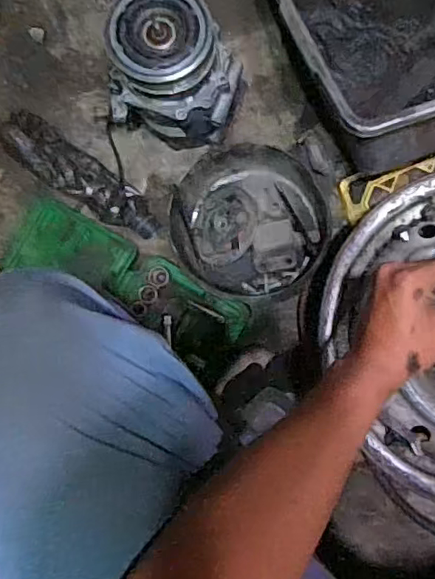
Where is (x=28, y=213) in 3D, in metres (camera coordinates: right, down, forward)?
(-0.245, -0.100, 0.784)

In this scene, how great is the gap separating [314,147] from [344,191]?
0.076 metres

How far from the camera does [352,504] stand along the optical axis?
694mm

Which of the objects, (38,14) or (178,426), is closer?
(178,426)

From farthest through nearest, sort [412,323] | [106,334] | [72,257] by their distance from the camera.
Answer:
[72,257]
[412,323]
[106,334]

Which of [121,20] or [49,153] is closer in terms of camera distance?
[121,20]

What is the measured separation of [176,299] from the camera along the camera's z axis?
2.397 ft

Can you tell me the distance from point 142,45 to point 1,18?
0.333m

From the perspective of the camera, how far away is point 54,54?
811mm

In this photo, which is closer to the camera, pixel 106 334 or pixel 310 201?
pixel 106 334

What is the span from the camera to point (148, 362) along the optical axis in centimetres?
36.9

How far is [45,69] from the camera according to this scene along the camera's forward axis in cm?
81.3

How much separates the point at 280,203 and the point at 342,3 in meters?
0.272

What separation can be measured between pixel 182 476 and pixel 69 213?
49.0cm

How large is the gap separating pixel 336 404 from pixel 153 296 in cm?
37.6

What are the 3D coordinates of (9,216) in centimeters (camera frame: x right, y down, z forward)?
(-27.1, -9.7, 79.2)

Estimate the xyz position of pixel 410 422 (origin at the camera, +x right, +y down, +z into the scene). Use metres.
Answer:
(0.208, 0.143, 0.579)

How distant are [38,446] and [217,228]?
424 millimetres

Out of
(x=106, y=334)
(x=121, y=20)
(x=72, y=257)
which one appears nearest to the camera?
(x=106, y=334)

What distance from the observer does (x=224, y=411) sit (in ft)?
2.325

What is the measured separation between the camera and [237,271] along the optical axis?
73.1cm

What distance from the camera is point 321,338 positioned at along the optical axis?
1.919ft

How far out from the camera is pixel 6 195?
794 millimetres
